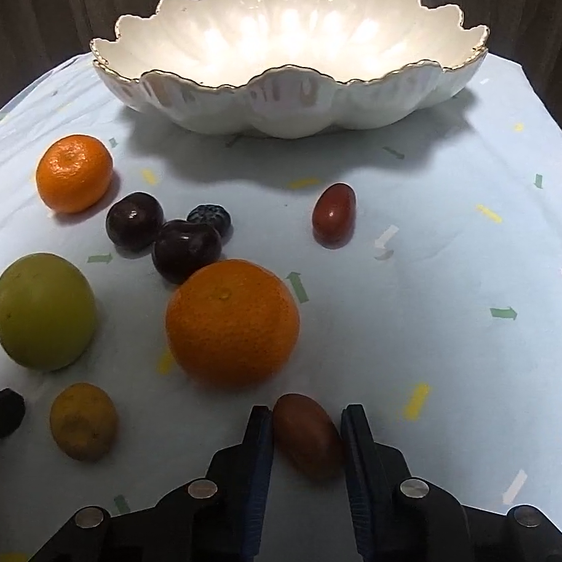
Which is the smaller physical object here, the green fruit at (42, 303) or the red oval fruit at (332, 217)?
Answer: red oval fruit
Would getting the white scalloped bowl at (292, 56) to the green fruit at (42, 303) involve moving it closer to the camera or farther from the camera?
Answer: closer
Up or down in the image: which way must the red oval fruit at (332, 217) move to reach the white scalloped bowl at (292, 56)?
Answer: up
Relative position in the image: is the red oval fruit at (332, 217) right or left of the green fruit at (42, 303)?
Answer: right
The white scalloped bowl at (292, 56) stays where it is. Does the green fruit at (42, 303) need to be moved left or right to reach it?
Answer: right
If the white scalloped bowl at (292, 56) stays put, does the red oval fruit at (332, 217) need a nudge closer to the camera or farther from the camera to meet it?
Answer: farther
